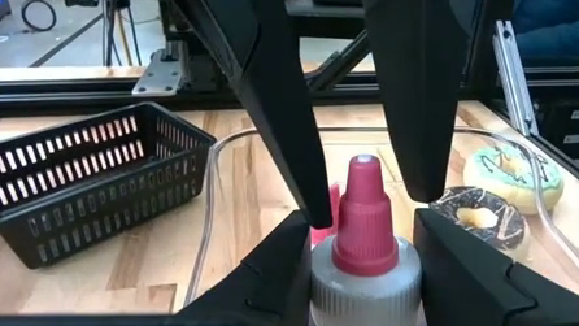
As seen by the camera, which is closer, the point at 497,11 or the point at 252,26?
the point at 252,26

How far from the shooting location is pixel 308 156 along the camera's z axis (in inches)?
3.34

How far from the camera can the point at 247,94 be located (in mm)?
85

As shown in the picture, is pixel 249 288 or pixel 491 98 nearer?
pixel 249 288

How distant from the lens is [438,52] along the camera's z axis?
86 mm

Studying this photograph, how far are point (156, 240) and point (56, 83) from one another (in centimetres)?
32.5

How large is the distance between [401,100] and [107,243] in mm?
275

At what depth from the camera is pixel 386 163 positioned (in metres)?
0.406

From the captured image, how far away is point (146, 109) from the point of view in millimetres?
396

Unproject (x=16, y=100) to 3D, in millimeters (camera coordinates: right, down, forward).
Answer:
(-304, -70, 494)

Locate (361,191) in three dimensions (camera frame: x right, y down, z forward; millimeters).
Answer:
(15, 6, 86)

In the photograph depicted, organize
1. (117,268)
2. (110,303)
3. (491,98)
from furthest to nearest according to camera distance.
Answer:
(491,98) → (117,268) → (110,303)

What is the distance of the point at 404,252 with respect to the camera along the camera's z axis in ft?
0.309

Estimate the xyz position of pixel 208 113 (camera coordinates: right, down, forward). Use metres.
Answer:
(-0.094, -0.059, 0.507)

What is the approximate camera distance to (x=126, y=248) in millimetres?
309

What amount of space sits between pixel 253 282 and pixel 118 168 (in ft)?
1.176

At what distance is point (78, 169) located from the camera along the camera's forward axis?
0.375 metres

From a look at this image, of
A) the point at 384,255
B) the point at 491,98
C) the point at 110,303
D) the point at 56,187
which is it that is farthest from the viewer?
the point at 491,98

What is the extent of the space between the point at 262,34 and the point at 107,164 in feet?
1.145

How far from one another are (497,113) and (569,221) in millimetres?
221

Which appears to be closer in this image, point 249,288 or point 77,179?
point 249,288

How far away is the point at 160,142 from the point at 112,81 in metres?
0.198

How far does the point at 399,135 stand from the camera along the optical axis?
0.329 feet
